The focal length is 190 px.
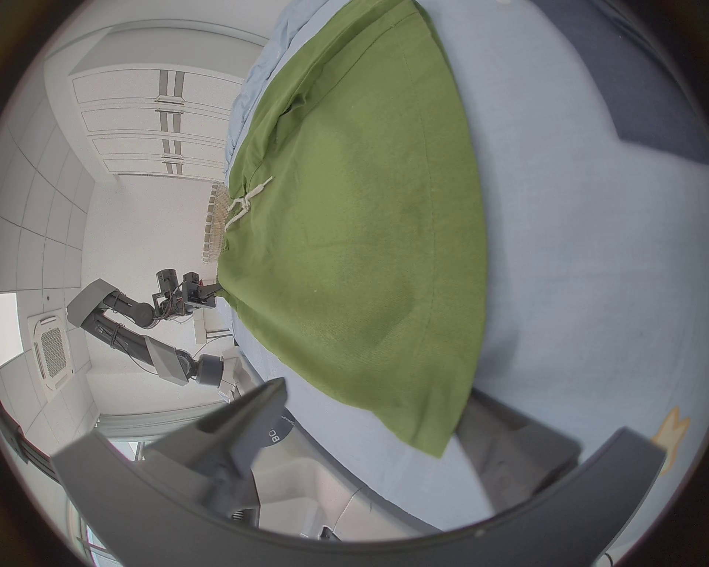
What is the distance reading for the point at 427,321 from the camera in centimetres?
7.3

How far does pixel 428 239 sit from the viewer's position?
7.4cm

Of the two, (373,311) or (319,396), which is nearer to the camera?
(373,311)

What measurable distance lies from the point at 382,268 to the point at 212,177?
9.013 feet

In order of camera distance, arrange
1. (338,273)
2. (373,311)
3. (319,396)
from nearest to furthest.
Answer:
(373,311), (338,273), (319,396)

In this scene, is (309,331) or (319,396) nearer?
(309,331)

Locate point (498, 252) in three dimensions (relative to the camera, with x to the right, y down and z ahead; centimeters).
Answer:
(5.0, -1.1, 5.6)

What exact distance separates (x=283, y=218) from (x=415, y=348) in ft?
0.53

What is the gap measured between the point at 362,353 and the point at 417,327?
3.2 centimetres

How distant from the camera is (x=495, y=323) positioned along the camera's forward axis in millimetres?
57

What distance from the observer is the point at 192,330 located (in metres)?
2.50

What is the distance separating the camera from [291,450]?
16.7 cm

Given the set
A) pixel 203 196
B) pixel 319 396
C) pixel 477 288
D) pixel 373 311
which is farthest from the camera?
pixel 203 196

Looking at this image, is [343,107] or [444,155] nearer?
[444,155]

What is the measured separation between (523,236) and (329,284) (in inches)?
3.96

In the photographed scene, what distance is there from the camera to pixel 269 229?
185 mm

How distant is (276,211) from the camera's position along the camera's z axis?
0.577 ft

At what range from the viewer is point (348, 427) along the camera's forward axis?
0.402 ft

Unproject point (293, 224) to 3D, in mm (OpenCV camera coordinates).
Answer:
(-52, -51, 156)

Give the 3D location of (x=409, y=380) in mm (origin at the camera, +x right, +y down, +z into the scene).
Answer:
(25, 42, 77)

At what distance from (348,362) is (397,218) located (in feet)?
0.25

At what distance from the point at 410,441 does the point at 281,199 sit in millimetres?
207

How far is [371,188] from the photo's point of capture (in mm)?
94
